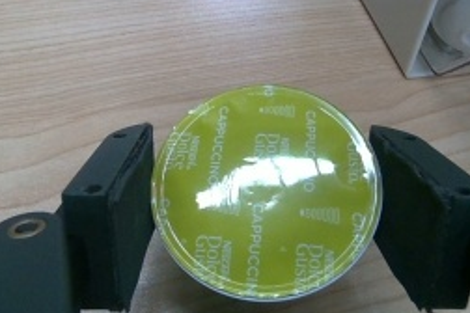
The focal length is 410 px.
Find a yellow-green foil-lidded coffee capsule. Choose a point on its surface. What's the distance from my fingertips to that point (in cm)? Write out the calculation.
Where the fingertips would meet: pixel (269, 189), depth ≈ 11.4 cm
Yellow-green foil-lidded coffee capsule: pixel (265, 176), depth ≈ 8.6 cm
Forward = object depth − fingertip depth = 8.6 − 11.4 = -2.8 cm
Right of the fingertips ≈ -0.3 cm
Down from the fingertips ≈ -0.5 cm
Distance = √(forward² + right² + down²) = √((-2.8)² + (-0.3)² + (-0.5)²) = 2.9 cm
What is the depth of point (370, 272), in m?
0.123
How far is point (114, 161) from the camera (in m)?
0.082
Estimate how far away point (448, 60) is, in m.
0.156
